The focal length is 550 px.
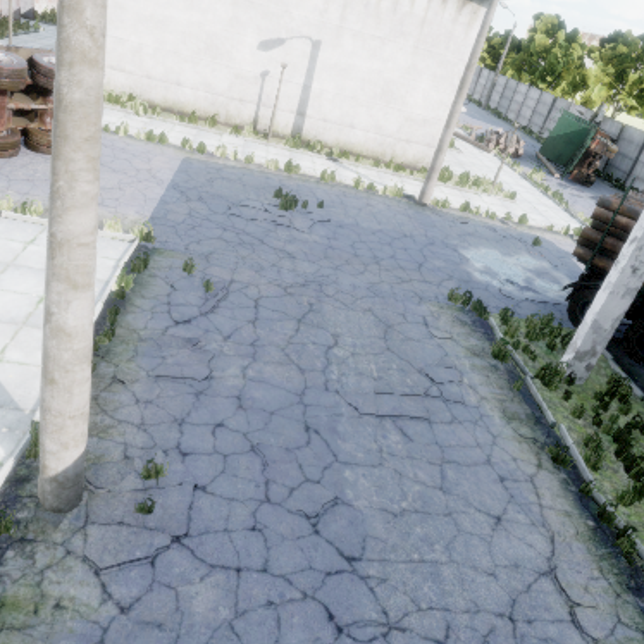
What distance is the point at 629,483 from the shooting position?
971 centimetres

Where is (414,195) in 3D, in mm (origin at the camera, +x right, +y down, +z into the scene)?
(3752, -5212, 22242)

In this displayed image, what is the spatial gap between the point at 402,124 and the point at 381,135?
106cm

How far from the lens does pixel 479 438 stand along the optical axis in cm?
1009

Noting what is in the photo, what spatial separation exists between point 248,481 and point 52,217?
4.61 meters

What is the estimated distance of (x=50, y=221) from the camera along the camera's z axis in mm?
4919

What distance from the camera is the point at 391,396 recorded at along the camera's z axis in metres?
10.4

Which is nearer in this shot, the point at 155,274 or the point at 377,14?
the point at 155,274

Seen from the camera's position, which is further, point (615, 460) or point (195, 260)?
point (195, 260)

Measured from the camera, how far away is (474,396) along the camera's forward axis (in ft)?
36.7

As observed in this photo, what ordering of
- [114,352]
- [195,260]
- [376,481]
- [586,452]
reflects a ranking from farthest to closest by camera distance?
1. [195,260]
2. [586,452]
3. [114,352]
4. [376,481]

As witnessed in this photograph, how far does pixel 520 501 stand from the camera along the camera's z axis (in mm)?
8976

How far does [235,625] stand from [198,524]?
4.42ft

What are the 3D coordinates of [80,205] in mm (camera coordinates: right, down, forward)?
(-2149, -1041, 4824)

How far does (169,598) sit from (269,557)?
1279mm

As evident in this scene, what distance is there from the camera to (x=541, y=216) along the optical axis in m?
25.1

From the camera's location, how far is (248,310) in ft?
38.7

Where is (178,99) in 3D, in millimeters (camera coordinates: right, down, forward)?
(-6461, -10052, 24145)

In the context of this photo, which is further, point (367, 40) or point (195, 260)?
point (367, 40)

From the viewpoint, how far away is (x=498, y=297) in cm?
1582

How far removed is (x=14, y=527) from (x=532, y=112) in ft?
183

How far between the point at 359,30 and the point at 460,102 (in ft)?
22.1

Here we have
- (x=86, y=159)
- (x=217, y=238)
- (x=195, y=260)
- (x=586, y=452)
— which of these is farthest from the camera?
(x=217, y=238)
